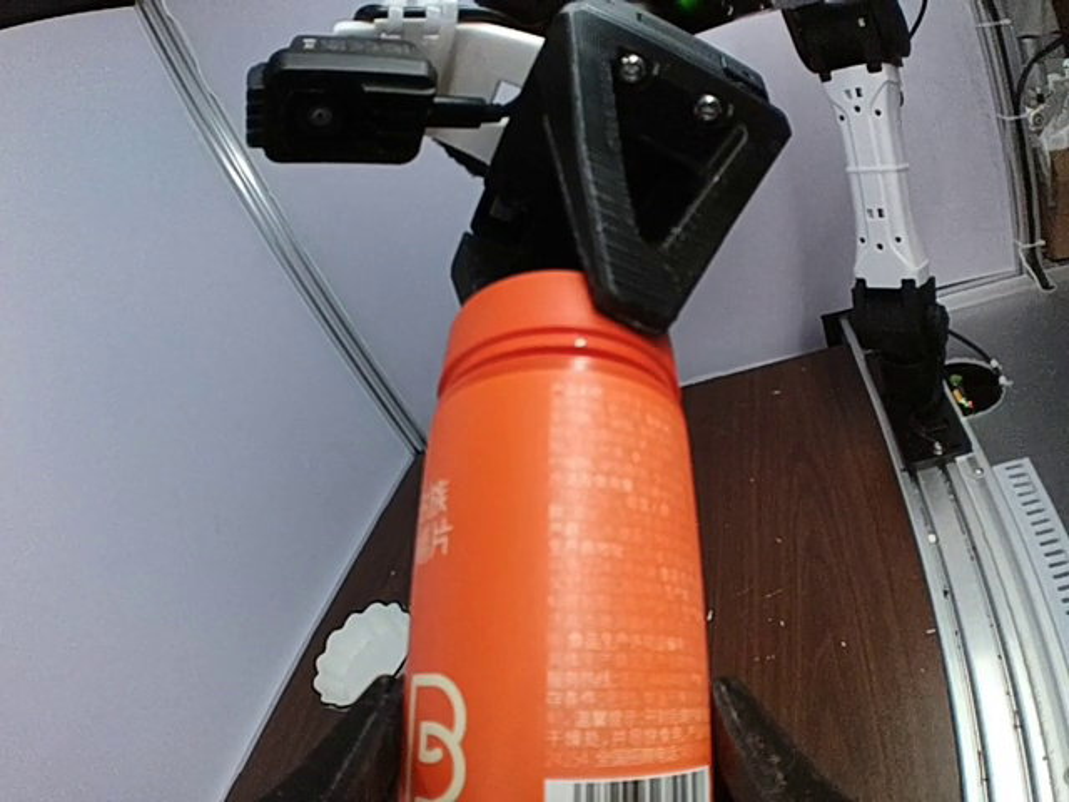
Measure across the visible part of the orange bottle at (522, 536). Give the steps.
Physical size ≈ 4.6 cm
Endpoints: (418, 536), (697, 536)
Size in the image = 697 - 418 = 279 px
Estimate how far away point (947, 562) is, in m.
0.360
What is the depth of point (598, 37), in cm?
10.8
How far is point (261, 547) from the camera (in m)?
0.674
